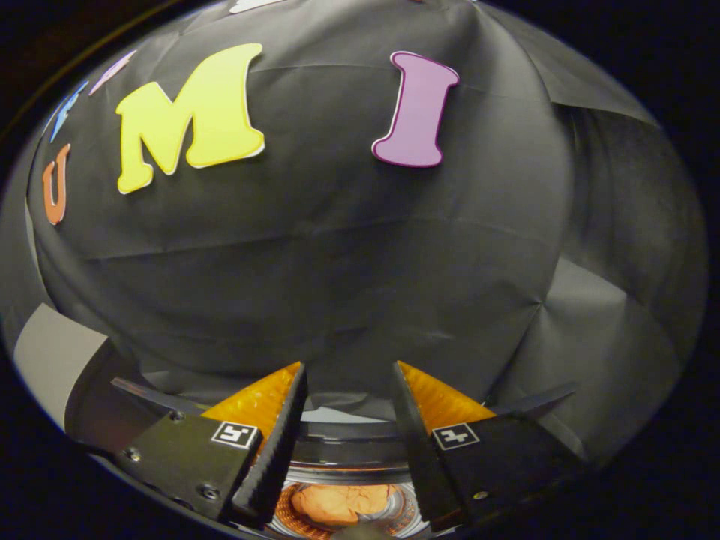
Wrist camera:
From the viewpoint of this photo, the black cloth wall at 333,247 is 462mm away.
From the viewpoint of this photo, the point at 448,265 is 502mm away.
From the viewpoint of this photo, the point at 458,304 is 537mm away.
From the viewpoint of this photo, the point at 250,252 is 437mm away.
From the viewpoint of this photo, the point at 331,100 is 302mm away.
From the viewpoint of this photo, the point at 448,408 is 85mm away.
